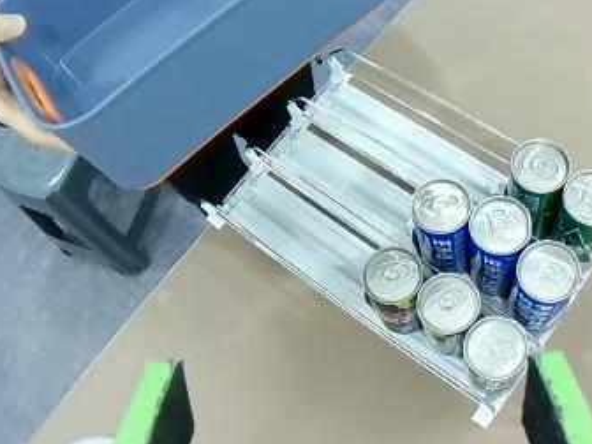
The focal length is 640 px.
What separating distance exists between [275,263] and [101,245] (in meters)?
1.046

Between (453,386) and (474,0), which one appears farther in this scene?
(474,0)

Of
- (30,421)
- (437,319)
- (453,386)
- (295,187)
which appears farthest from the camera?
(30,421)

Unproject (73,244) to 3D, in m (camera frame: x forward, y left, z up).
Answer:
(1.754, 0.643, -0.070)

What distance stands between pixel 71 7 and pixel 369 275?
342mm

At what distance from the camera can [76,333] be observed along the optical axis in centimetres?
173.9

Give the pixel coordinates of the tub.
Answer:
[189, 9]

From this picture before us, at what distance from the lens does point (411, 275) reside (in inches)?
20.48

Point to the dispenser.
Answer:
(323,157)

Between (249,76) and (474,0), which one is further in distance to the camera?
(474,0)

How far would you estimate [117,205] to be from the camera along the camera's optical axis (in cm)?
182.6

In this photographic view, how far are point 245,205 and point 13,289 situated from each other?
1.412 m

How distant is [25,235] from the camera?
6.252 ft

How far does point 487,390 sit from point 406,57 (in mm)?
408

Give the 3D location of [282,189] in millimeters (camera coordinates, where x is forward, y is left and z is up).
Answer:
(716, 15, 37)

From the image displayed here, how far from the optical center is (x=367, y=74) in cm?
75.0

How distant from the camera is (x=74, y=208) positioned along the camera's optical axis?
1.477m

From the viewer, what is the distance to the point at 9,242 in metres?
1.910

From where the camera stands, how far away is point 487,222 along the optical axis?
19.70 inches
